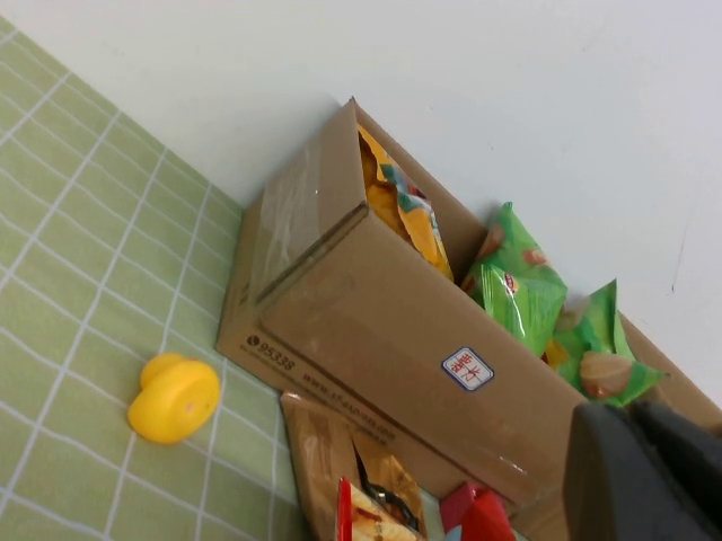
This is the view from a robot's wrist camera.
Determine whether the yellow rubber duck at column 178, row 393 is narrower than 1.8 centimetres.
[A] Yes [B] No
B
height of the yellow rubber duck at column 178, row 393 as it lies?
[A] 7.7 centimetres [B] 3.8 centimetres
B
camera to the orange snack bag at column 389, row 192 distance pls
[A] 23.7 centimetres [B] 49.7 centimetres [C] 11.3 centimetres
B
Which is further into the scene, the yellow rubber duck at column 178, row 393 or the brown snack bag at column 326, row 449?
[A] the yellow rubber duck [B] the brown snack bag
B
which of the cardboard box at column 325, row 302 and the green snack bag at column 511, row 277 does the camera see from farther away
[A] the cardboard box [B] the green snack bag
B
